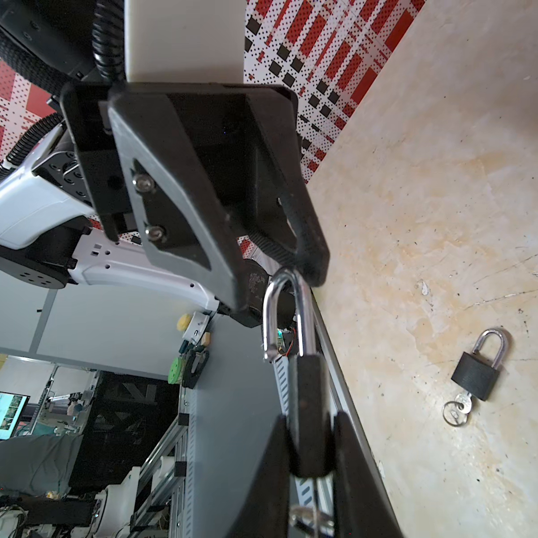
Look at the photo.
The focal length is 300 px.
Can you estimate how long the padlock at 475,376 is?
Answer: 6.1 centimetres
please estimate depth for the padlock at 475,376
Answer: 26.9 centimetres
